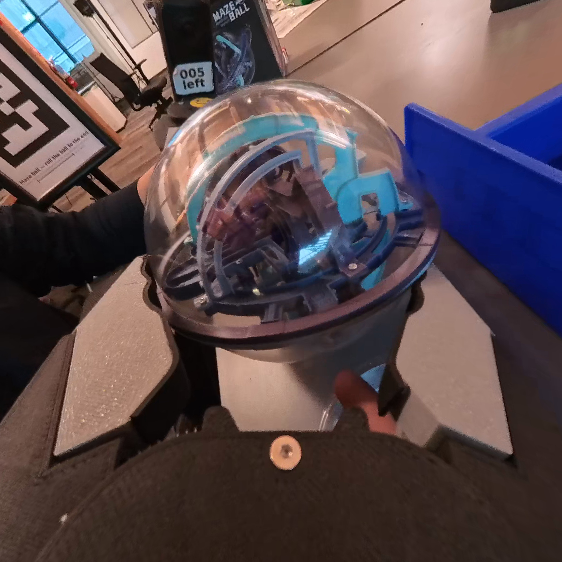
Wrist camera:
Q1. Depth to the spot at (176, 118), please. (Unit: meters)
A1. Estimated at 0.246 meters.

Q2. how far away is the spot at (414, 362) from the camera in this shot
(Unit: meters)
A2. Looks like 0.073 meters.

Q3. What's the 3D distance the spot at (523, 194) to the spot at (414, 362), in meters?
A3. Roughly 0.093 meters.

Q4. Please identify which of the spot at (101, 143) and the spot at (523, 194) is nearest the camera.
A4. The spot at (523, 194), I think.

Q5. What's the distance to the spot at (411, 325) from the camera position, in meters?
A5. Roughly 0.085 meters from the viewpoint.

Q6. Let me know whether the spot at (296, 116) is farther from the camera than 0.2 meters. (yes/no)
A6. no

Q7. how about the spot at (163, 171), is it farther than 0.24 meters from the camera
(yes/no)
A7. no

